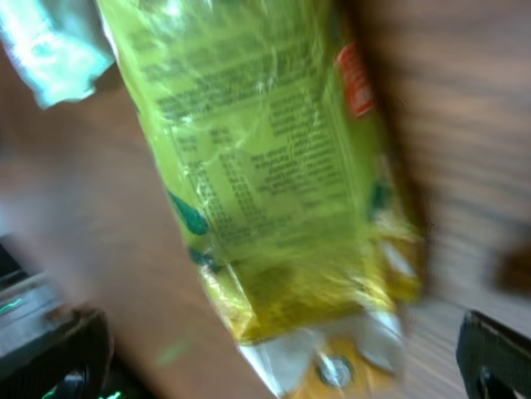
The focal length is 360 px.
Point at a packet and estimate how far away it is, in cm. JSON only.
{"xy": [245, 77], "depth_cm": 8.4}
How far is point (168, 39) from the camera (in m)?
0.084
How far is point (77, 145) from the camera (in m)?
0.267
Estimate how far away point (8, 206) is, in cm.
55.6
